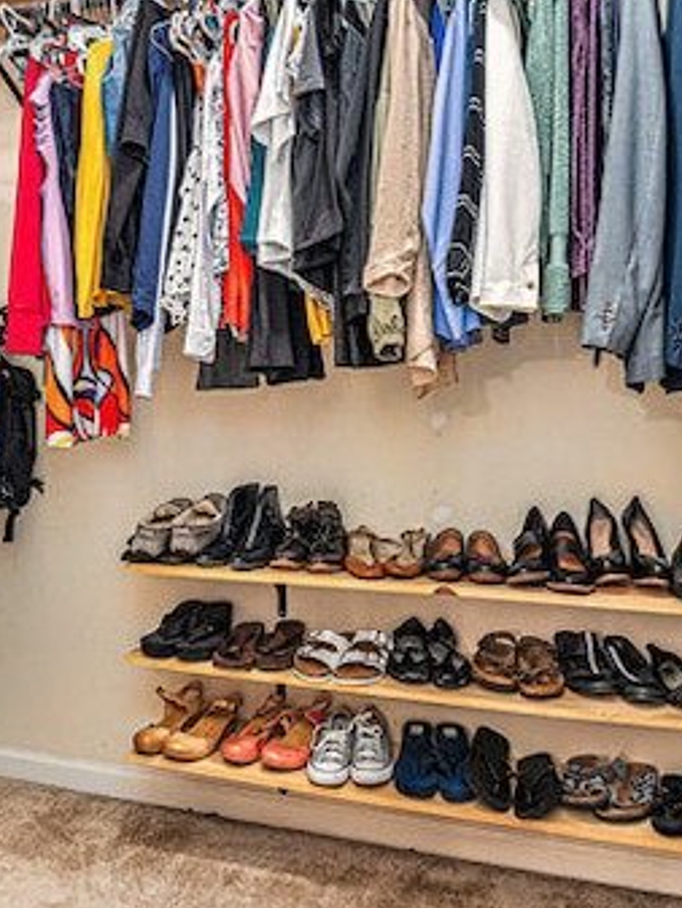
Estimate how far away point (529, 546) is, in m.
1.971
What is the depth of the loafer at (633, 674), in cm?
189.4
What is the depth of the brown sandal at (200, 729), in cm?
213.7
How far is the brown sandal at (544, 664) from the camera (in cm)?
190.5
